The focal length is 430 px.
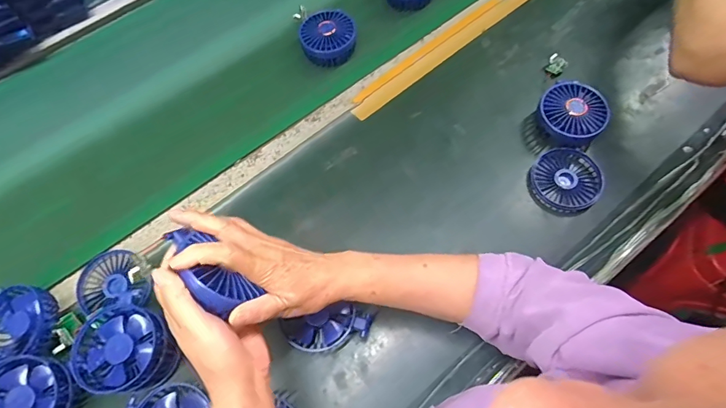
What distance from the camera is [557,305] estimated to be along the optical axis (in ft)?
1.190

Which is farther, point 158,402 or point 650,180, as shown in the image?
point 650,180

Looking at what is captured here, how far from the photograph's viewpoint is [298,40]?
0.653 m

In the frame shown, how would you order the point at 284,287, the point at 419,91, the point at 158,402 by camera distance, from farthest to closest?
1. the point at 419,91
2. the point at 158,402
3. the point at 284,287

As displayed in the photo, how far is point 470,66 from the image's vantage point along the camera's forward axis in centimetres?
64.8

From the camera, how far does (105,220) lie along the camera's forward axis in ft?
2.177

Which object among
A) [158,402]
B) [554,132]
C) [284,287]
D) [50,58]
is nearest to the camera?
[284,287]

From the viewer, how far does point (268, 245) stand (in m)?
0.409

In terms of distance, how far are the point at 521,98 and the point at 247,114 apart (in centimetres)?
42.3

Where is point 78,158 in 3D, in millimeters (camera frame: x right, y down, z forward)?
(-430, -69, 647)

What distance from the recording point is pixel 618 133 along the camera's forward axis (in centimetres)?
67.0

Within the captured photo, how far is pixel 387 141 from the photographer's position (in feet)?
2.019

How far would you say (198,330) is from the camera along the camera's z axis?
1.122 ft

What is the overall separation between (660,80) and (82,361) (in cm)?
82.6

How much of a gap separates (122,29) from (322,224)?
555 mm

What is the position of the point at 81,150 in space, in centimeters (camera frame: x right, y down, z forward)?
(-42.7, -8.1, 64.8)

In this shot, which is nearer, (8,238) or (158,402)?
(158,402)

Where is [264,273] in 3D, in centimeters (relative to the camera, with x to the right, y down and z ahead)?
(-8.7, 6.1, 37.9)

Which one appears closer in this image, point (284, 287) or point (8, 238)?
point (284, 287)

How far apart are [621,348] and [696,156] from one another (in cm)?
42.8

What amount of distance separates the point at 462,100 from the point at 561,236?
234 millimetres

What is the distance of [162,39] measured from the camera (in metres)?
0.824

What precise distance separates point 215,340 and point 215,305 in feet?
0.095
